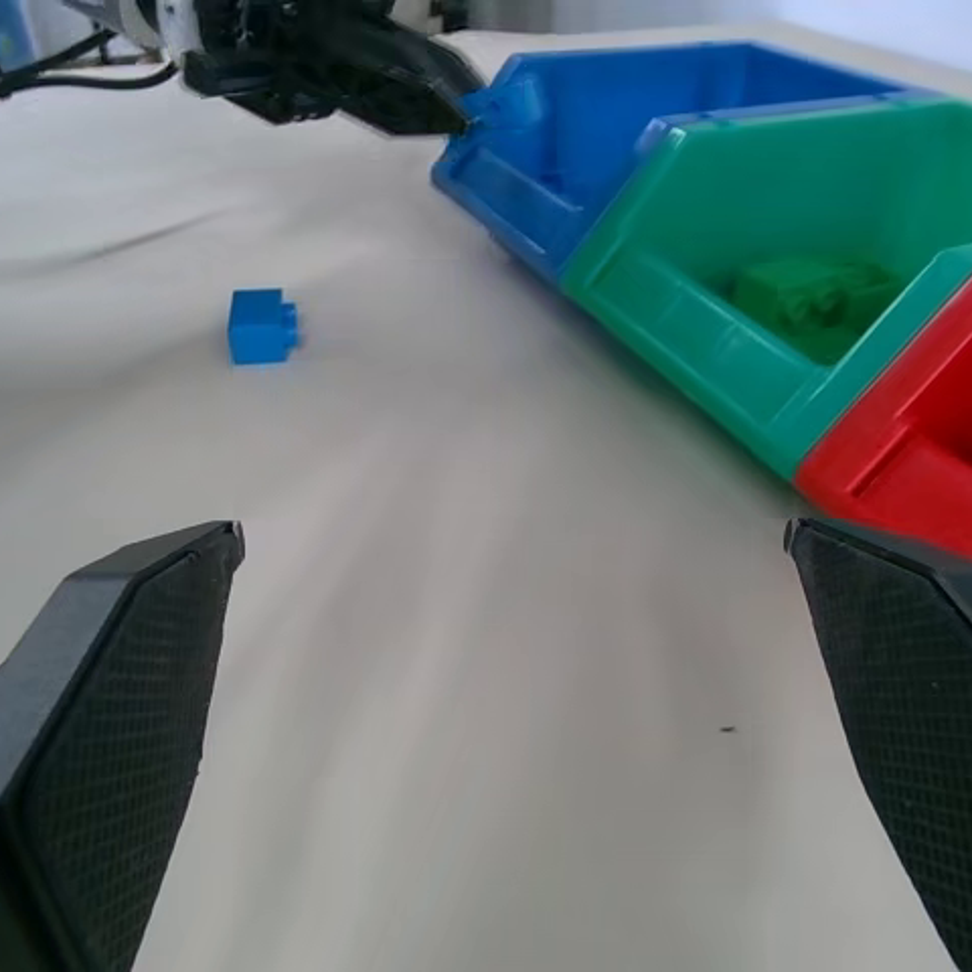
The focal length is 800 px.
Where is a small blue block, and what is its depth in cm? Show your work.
Location: (264, 322)
Opposite edges: (229, 328), (296, 328)
Size in pixels = 296 − 229 = 67 px
Real size ≈ 2.4 cm
Depth = focal length × real size / size in pixels = 800 × 2.4 / 67 = 28.7 cm
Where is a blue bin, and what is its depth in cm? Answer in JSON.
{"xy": [565, 126], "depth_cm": 36.9}
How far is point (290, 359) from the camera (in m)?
0.292
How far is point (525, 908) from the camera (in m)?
0.145
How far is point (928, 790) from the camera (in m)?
0.073
